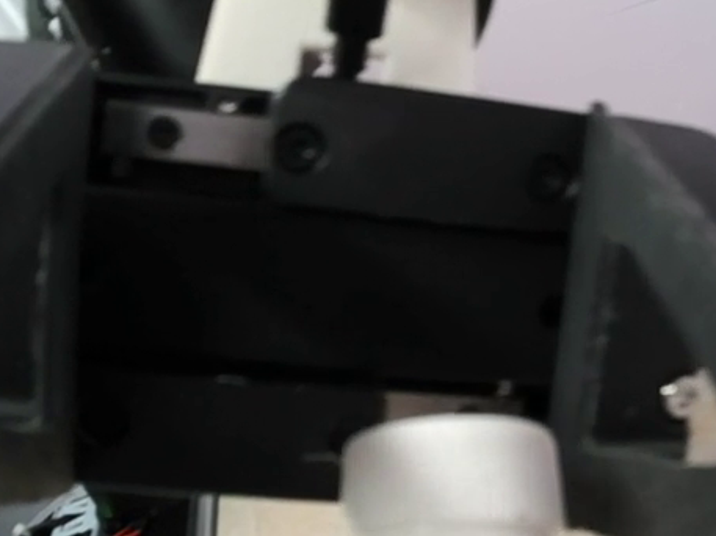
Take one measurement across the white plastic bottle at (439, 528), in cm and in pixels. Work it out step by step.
Actual size ≈ 2.2 cm
Endpoints: (353, 528), (561, 528)
Size in the image = 561 − 353 = 208 px
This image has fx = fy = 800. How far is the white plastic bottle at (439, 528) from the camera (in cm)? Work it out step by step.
Depth = focal length × actual size ÷ size in the image = 800 × 2.2 ÷ 208 = 8.5 cm
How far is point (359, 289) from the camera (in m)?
0.121
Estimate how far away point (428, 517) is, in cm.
7.8
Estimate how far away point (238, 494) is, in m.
0.120
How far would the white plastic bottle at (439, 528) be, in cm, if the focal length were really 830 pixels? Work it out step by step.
Depth = focal length × actual size ÷ size in the image = 830 × 2.2 ÷ 208 = 8.8 cm
